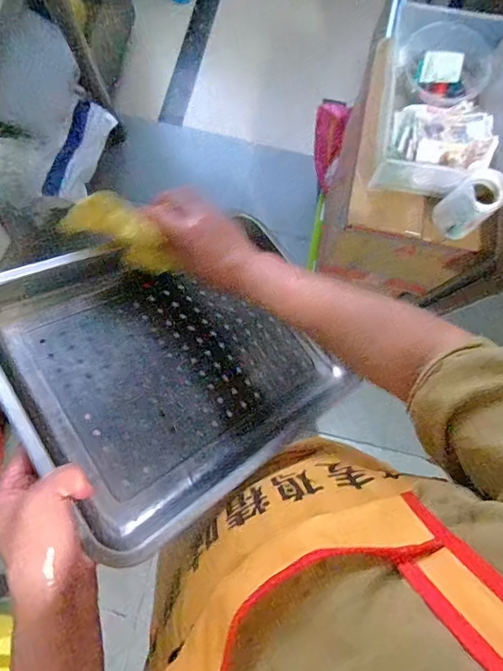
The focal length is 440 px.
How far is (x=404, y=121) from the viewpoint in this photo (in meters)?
0.717

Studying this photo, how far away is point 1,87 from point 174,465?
1129 mm

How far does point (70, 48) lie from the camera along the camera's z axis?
3.676 ft

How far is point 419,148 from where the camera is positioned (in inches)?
27.63

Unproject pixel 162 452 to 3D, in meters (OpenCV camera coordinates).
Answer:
(-0.091, 0.117, 0.463)

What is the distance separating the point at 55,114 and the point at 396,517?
1327 millimetres

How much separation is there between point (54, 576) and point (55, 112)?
1.237 meters

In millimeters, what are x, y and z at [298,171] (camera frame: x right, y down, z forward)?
(174, -606, 1597)

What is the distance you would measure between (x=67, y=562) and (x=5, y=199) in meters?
1.143

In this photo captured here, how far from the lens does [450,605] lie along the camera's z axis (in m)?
0.220

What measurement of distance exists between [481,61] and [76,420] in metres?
0.807

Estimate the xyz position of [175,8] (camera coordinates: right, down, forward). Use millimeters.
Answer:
(-306, -1317, 1686)

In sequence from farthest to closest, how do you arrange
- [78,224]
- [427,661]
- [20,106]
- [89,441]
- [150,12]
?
[150,12]
[20,106]
[78,224]
[89,441]
[427,661]

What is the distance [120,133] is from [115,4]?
2.295ft

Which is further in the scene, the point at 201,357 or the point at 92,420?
the point at 201,357

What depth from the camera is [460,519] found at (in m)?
0.263

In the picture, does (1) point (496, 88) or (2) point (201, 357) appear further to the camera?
(1) point (496, 88)

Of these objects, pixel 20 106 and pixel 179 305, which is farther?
pixel 20 106

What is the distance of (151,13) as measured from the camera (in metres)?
1.668

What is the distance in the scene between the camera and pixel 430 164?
2.228ft

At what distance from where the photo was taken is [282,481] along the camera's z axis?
1.374 ft

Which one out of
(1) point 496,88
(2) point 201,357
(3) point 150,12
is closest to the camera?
(2) point 201,357

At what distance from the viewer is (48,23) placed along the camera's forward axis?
3.466 feet
